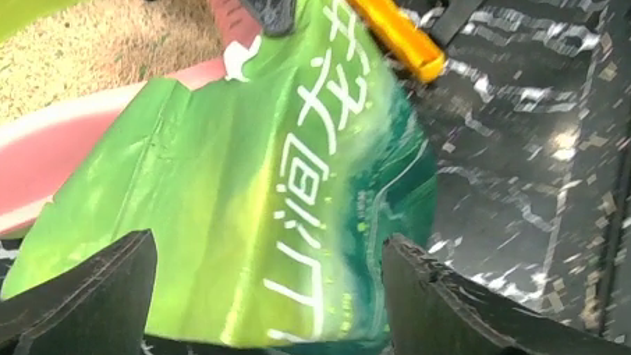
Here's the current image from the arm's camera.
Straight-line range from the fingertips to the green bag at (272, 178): 3 inches.
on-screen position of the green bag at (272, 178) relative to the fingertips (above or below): Above.
